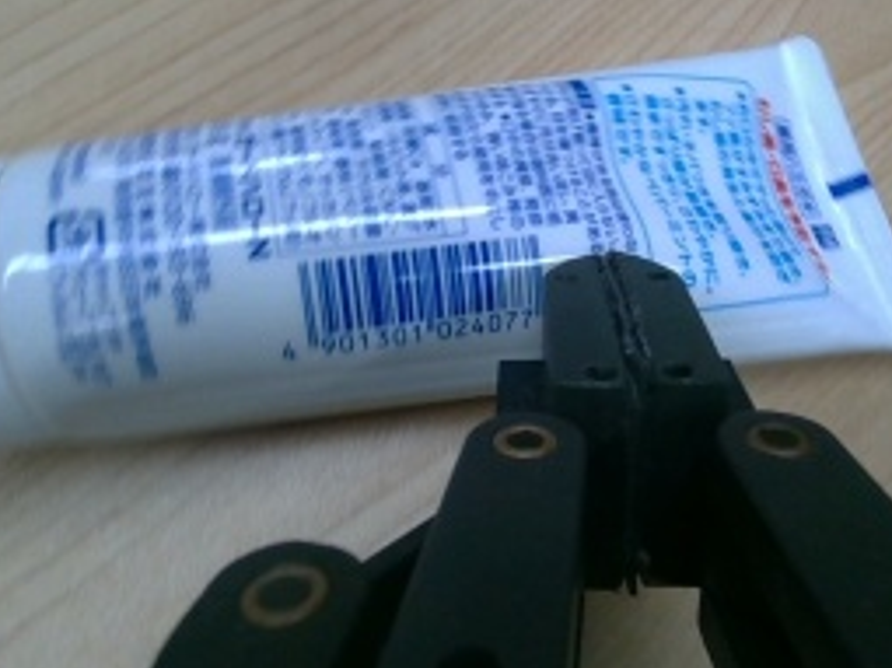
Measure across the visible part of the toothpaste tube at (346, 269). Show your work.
Real size ≈ 4.6 cm
Endpoints: (328, 109), (362, 408)
Size in pixels = √((362 - 328)² + (408 - 109)²) = 301 px
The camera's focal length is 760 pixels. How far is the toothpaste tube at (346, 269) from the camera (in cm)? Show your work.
Distance = focal length × real size / size in pixels = 760 × 4.6 / 301 = 11.6 cm
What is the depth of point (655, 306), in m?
0.09
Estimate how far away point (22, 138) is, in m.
0.14
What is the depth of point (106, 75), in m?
0.14
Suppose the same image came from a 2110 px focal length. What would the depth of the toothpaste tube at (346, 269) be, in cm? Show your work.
Distance = focal length × real size / size in pixels = 2110 × 4.6 / 301 = 32.2 cm
